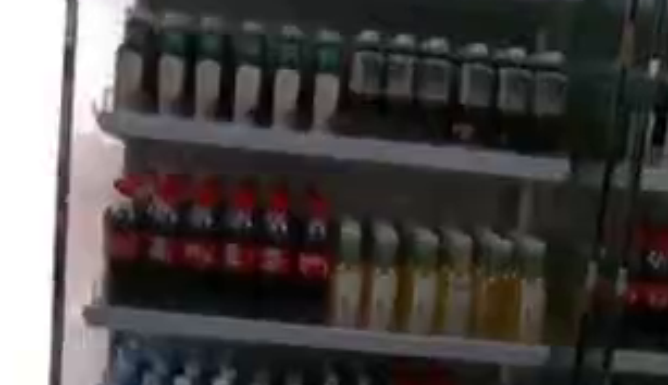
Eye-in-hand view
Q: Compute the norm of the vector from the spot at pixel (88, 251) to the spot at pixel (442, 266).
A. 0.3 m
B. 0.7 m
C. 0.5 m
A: B
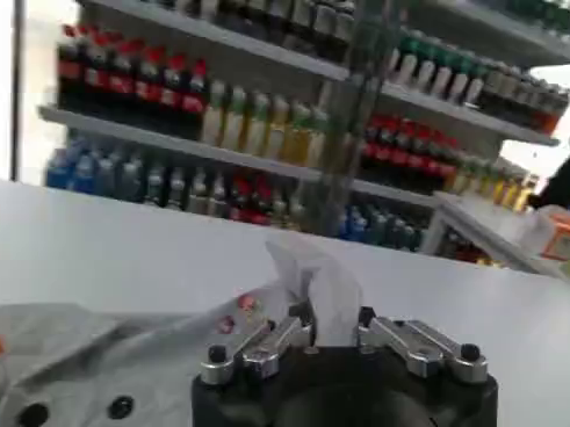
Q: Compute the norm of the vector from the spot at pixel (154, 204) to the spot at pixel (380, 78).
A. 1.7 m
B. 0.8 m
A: B
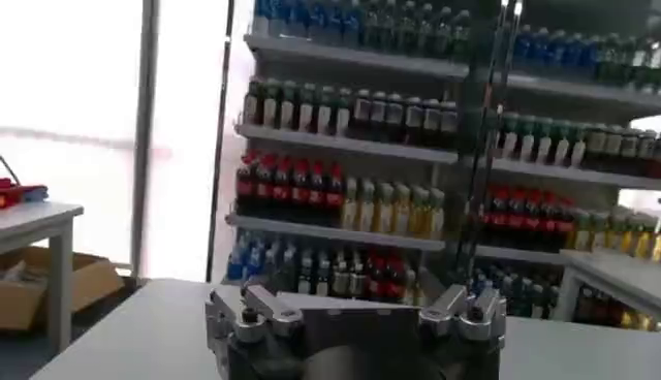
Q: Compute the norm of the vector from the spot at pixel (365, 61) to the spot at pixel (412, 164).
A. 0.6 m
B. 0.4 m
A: A
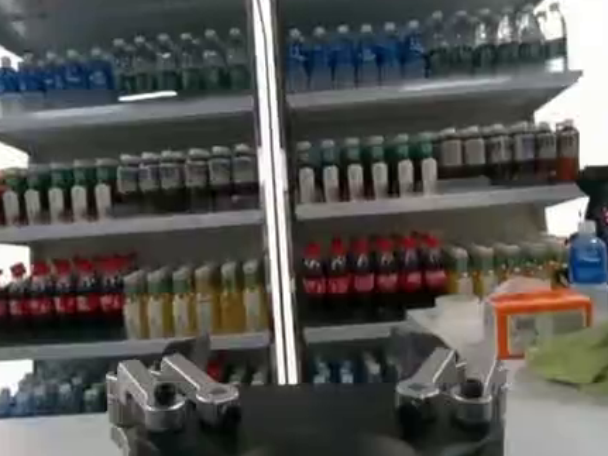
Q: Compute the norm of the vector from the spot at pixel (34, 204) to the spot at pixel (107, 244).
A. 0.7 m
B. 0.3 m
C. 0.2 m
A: B
